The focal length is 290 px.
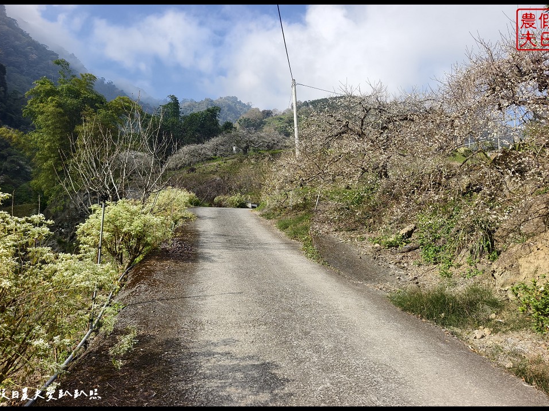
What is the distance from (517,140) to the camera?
531 centimetres

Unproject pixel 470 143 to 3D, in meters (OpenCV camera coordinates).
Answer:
(4.73, -1.50, 6.99)

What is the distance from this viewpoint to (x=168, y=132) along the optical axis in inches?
1673

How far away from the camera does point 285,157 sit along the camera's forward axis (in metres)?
15.6

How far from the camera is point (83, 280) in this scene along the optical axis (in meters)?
2.92

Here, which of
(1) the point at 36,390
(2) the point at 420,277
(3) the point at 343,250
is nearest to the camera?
(1) the point at 36,390

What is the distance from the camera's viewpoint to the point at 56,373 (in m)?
2.35

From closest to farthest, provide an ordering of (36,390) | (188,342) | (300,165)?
(36,390), (188,342), (300,165)

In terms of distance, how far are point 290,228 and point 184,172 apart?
57.1 ft

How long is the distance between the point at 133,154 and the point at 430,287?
9041 mm

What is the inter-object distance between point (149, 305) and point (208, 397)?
259cm

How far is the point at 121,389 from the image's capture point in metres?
2.70

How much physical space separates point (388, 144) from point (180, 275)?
7211mm

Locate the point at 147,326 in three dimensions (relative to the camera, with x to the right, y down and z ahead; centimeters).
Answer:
(-177, 169, 405)

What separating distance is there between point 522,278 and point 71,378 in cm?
617

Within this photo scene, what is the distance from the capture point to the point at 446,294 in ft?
15.6

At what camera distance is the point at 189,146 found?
35.7m

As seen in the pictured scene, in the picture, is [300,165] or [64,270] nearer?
[64,270]

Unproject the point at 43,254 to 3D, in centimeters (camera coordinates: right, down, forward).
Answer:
(-233, 49, 294)

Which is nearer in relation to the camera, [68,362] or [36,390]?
[36,390]

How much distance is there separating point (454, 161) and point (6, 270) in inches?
338

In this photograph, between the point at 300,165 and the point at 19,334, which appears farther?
the point at 300,165

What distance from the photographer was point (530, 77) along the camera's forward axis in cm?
534
